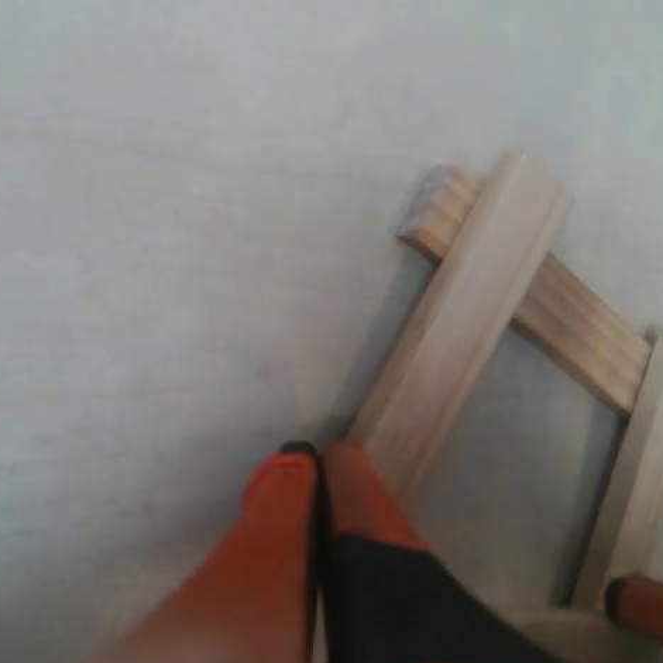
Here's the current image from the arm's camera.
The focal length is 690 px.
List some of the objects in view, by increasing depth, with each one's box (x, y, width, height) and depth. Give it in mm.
wooden block: [348, 154, 222, 343], 130 mm
wooden block: [401, 169, 249, 246], 158 mm

